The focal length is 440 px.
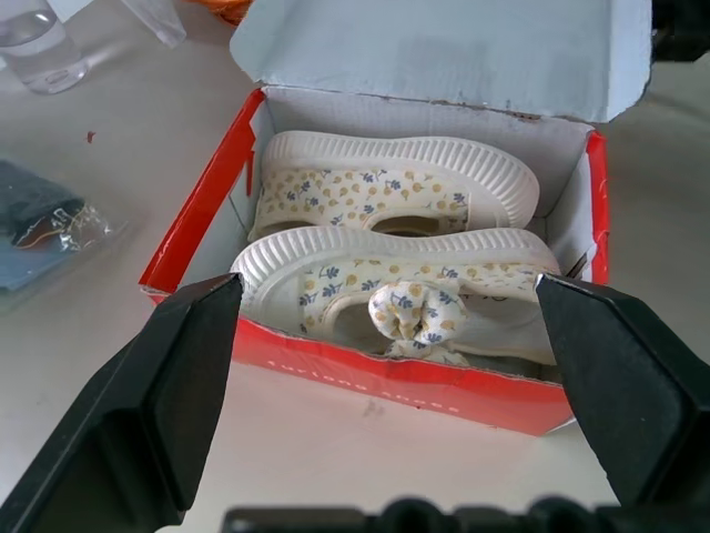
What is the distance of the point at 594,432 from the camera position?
79 mm

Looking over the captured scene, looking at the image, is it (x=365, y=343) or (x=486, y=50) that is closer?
(x=365, y=343)

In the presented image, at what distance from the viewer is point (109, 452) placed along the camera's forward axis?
0.193 feet

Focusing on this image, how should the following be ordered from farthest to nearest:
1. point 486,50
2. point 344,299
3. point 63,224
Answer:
point 63,224, point 486,50, point 344,299

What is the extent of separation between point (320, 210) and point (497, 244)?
9.8 centimetres

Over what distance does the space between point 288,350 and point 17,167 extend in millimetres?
255

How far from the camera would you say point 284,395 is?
24.5 cm

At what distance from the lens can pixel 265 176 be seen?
0.876 feet

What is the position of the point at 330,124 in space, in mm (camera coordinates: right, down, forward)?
(-14, -88, 269)

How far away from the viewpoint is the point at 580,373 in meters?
0.09

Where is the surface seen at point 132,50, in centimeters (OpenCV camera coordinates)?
(-21.9, -21.5, 42.9)

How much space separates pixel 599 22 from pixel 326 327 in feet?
0.76

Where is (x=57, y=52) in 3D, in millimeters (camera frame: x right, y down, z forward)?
(-263, -191, 384)

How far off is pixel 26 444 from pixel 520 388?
26.0cm

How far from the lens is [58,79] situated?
39.3 centimetres

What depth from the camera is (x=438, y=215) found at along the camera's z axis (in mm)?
237

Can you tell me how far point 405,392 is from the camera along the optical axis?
214 mm

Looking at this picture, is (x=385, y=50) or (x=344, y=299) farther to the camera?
(x=385, y=50)

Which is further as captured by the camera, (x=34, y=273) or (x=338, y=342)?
(x=34, y=273)

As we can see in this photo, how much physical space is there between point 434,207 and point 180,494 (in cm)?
19.5

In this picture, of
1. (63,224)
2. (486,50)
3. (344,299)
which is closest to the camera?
(344,299)

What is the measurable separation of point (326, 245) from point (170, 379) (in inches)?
5.77

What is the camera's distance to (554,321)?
0.316 feet
